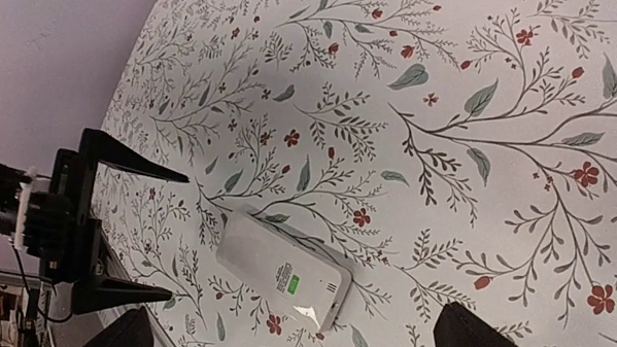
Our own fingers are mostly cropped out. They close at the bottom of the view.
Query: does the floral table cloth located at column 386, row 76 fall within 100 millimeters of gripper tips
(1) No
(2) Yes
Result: (1) No
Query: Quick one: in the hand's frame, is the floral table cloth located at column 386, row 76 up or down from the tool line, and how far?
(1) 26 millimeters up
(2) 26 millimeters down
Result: (1) 26 millimeters up
